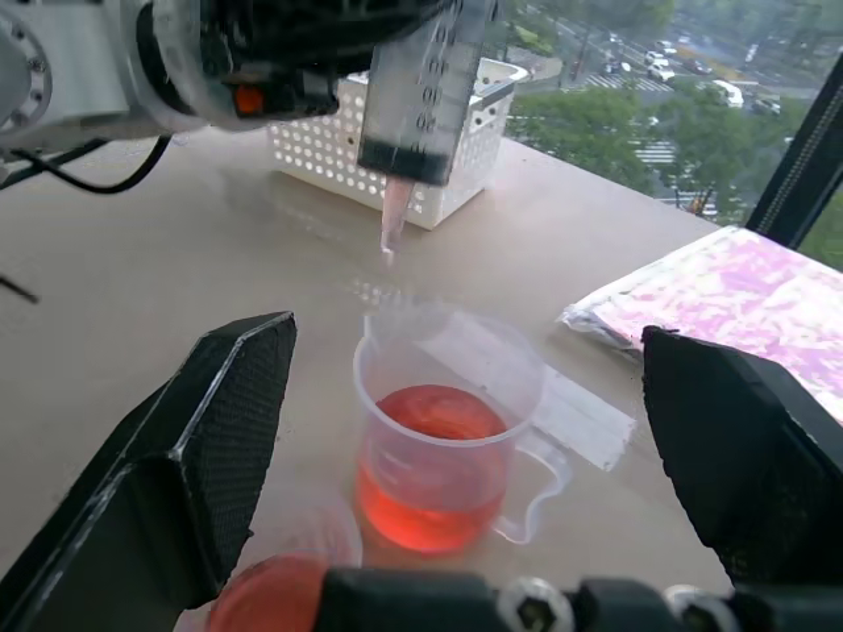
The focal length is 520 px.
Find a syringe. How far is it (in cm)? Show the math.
Pixel: (423, 73)
Edge pixels: (366, 108), (460, 132)
Apparent size = √((460 − 366)² + (132 − 108)²) = 97 px
Physical size ≈ 3.8 cm
Depth = focal length × physical size ÷ apparent size = 520 × 3.8 ÷ 97 = 20.4 cm
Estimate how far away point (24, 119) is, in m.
0.212
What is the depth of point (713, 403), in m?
0.078
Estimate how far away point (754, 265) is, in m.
0.517
